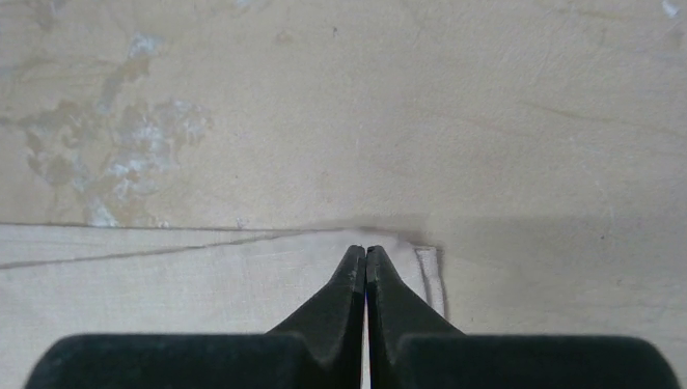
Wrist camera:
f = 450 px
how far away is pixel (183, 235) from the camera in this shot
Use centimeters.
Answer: around 25 centimeters
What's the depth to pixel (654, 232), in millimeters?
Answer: around 180 millimeters
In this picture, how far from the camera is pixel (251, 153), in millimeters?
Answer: around 236 millimeters
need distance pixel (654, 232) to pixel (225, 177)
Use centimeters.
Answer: around 20 centimeters
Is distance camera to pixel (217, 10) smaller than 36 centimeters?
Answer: yes
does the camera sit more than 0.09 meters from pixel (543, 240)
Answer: yes
